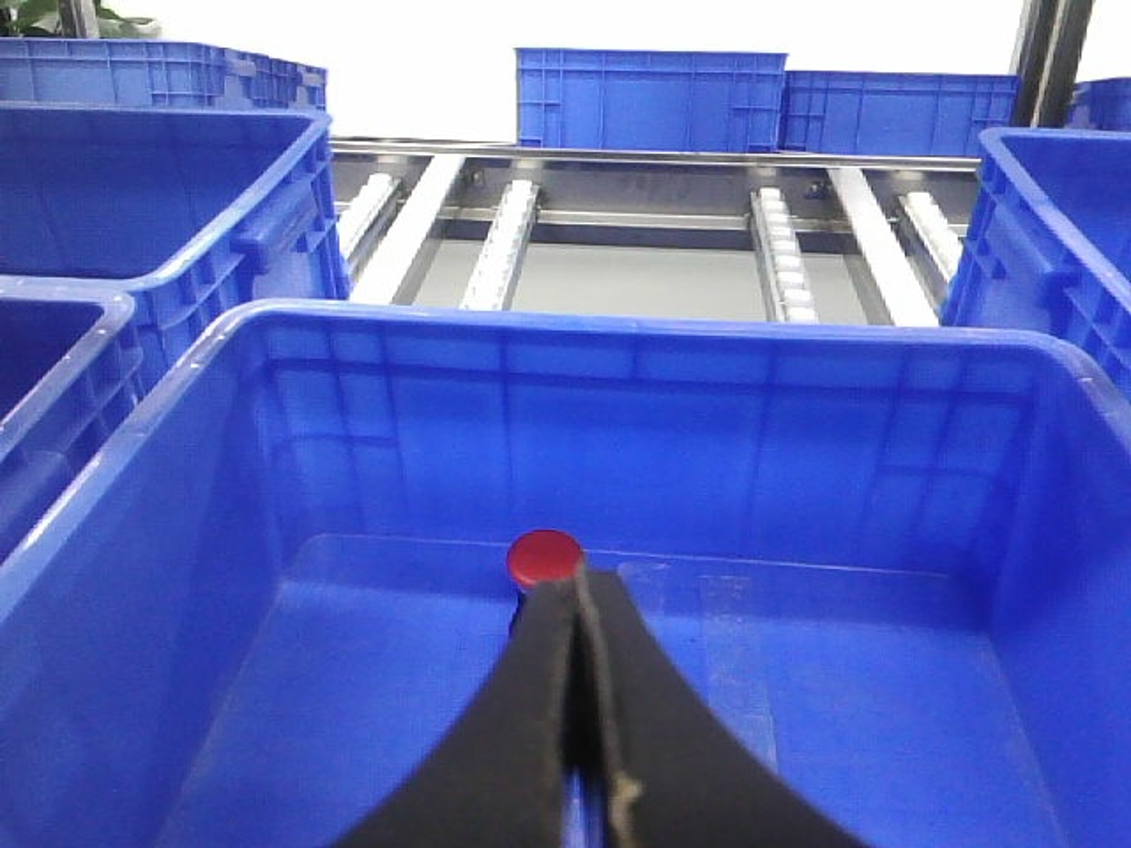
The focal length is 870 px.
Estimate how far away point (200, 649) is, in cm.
41.9
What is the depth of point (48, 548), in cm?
31.5
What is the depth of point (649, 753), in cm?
7.3
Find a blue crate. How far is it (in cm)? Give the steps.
Location: (584, 98)
Edges: (519, 97), (780, 103)
Span in the image = √((780 - 519)² + (103 - 97)²) = 261 px
Actual span ≈ 42.6 cm
Depth = focal length · actual span / span in the image = 870 · 42.6 / 261 = 142.0 cm
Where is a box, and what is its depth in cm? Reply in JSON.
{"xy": [80, 389], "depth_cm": 41.1}
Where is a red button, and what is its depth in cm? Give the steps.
Location: (543, 555)
Edges: (507, 566), (581, 546)
Span in the image = √((581 - 507)² + (566 - 546)²) = 77 px
Actual span ≈ 3.8 cm
Depth = focal length · actual span / span in the image = 870 · 3.8 / 77 = 42.9 cm
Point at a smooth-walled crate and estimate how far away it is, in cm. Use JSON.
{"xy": [195, 211], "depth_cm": 78.5}
